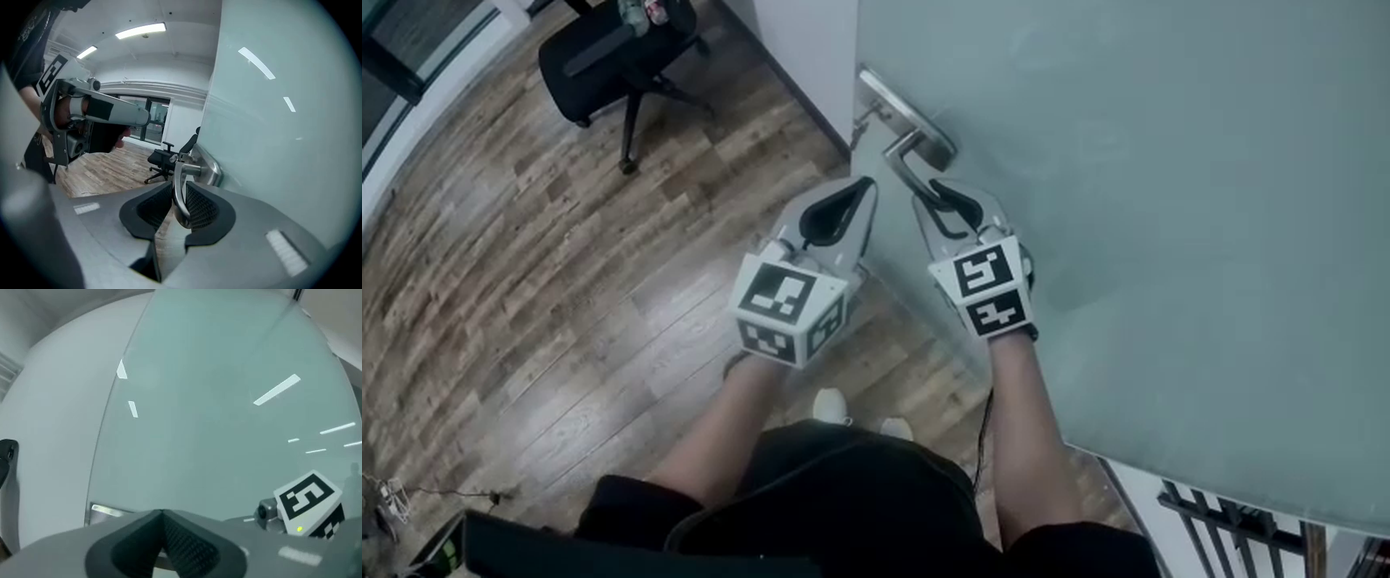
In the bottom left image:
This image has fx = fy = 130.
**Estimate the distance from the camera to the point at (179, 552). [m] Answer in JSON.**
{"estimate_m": 0.072}

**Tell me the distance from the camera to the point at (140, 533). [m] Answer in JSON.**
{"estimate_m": 0.068}

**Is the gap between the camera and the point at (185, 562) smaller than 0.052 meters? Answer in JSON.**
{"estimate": false}

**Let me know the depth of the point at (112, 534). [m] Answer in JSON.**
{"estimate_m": 0.054}

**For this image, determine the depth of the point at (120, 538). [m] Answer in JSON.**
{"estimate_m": 0.052}

